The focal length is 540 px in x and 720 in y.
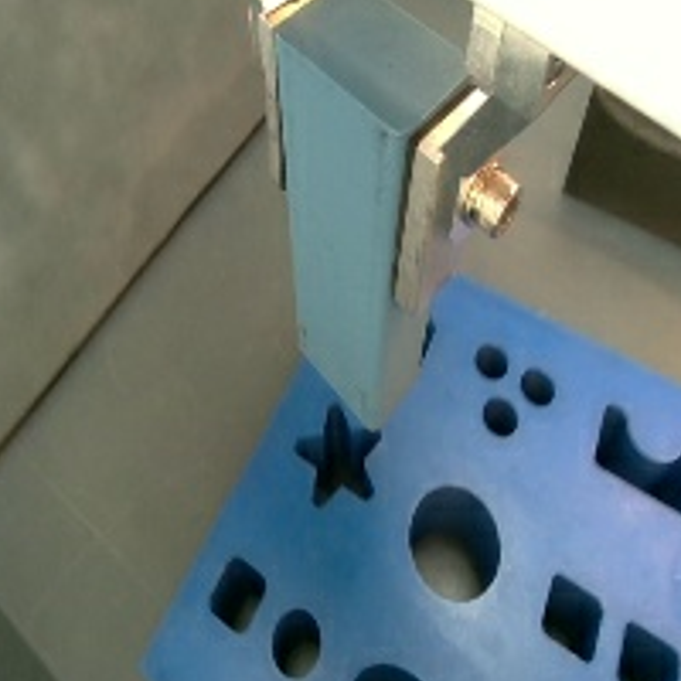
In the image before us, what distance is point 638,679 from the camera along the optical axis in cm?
26.5

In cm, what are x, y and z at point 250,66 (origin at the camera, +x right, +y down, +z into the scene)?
(-8.1, -18.4, 46.9)

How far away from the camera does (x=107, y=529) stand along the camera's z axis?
0.32 meters

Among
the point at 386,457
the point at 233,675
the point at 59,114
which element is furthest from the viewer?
the point at 59,114

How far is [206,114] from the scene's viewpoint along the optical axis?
442 millimetres

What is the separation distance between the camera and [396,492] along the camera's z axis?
0.27 m

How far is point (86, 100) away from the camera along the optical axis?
0.38 metres

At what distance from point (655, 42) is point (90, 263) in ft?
1.26

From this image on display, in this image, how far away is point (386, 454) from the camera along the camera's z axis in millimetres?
282

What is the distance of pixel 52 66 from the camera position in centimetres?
36.9

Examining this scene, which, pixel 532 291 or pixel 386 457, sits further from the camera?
pixel 532 291

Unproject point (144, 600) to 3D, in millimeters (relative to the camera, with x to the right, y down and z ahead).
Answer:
(-112, 111, 302)

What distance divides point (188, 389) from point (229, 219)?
4.79 inches

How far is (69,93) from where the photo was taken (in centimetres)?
37.6

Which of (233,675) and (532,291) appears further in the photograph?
(532,291)

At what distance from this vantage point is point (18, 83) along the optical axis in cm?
35.6

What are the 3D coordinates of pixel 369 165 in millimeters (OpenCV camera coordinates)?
(6, -29, 118)

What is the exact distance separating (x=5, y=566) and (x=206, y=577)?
0.484 feet

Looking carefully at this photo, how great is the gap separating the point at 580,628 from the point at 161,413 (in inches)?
10.34

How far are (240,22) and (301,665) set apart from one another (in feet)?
1.29

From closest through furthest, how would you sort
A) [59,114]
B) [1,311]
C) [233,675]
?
[233,675]
[1,311]
[59,114]

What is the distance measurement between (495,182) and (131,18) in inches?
15.34

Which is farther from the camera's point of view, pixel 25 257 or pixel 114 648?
pixel 25 257
